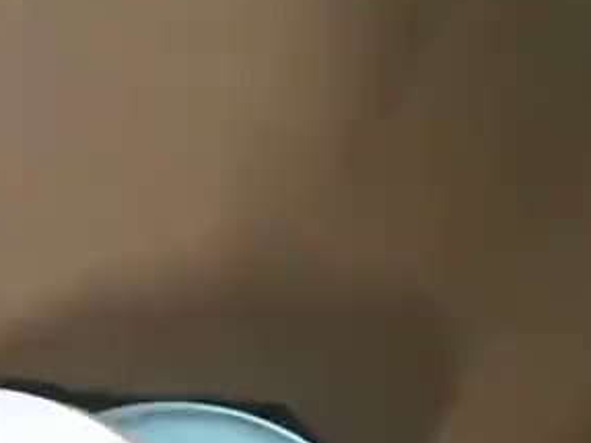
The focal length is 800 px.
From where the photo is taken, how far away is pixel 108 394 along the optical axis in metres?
0.357

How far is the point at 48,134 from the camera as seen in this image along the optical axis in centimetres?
30.4

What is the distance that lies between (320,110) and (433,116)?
0.214ft

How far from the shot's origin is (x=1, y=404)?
0.272 meters

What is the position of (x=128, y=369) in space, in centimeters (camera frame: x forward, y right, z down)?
(35.9, -7.7, 6.8)

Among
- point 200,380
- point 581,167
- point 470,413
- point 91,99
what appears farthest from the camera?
point 470,413

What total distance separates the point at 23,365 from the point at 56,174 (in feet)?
0.280

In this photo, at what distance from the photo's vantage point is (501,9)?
1.298ft

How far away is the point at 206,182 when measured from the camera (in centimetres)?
34.6

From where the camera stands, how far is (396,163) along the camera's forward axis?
396mm

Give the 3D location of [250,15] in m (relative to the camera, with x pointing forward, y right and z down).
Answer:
(0.330, -0.019, -0.081)

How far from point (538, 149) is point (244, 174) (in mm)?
178

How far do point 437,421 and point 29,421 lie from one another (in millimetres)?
287

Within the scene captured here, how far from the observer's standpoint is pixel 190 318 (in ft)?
1.200

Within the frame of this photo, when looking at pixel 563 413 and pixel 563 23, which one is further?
pixel 563 413

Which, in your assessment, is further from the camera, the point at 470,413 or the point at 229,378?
the point at 470,413

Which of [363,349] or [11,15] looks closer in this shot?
[11,15]

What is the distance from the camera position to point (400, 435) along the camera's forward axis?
18.60 inches

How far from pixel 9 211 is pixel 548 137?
0.285 meters

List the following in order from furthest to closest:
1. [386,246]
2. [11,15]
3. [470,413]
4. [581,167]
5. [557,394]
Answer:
[557,394] → [470,413] → [581,167] → [386,246] → [11,15]

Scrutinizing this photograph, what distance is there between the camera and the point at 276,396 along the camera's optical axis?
0.410 m

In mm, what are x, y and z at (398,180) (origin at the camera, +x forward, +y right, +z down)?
(400, 50, -19)

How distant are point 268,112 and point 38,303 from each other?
0.417 feet
